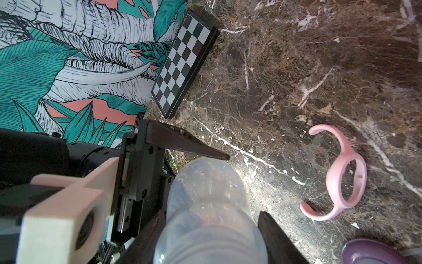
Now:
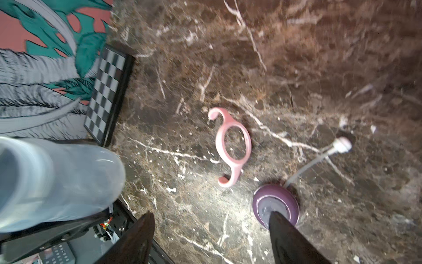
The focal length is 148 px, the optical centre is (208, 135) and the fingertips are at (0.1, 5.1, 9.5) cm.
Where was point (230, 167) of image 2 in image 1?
[324, 200]
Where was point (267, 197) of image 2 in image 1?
[374, 258]
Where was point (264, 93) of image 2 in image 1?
[414, 127]
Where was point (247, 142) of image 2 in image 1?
[361, 181]
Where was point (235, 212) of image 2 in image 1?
[310, 244]
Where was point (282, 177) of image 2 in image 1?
[401, 241]
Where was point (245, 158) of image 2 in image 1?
[354, 200]
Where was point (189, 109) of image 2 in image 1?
[278, 111]
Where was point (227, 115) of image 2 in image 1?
[346, 143]
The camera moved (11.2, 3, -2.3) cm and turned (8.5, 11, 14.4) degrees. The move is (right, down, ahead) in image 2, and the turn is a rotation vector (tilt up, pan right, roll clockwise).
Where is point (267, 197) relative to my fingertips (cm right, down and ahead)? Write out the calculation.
Match in image 1: (374, 258)
Lens distortion: small
Without the rotation = (374, 258) rotated by (-8.5, -11, -14.4) degrees = (358, 230)
Parallax in x = 358 - 267 = 91 px
Pixels from centre = 358 - 208 = 150 px
Depth = (focal length * move right - pixels from centre * move ahead) / parallax = (148 * 11.2 - 150 * (-2.3)) / 91 = (1657.6 - (-345)) / 91 = 2002.6 / 91 = 22.0 cm
Right of the camera ~ 8.7 cm
Down from the camera ~ 8.5 cm
Offset = (right, down, depth) - fingertips = (8.7, 8.5, 22.0) - (0.1, 5.1, 9.5) = (8.6, 3.4, 12.5) cm
If I closed now, would that point be between the fingertips? no
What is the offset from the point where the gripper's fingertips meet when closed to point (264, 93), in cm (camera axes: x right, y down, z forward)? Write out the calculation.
Match in image 1: (414, 127)
Lens distortion: small
Without the rotation = (414, 127) rotated by (-8.5, -11, -14.4) degrees = (341, 111)
Parallax in x = 341 - 264 = 77 px
Pixels from centre = 341 - 208 = 133 px
Depth = (focal length * move right - pixels from centre * move ahead) / parallax = (148 * 11.2 - 133 * (-2.3)) / 77 = (1657.6 - (-305.9)) / 77 = 1963.5 / 77 = 25.5 cm
Right of the camera ~ 9.7 cm
Down from the camera ~ -6.9 cm
Offset = (right, down, depth) - fingertips = (9.7, -6.9, 25.5) - (0.1, 5.1, 9.5) = (9.6, -12.0, 16.0) cm
If I closed now, would that point be between the fingertips? no
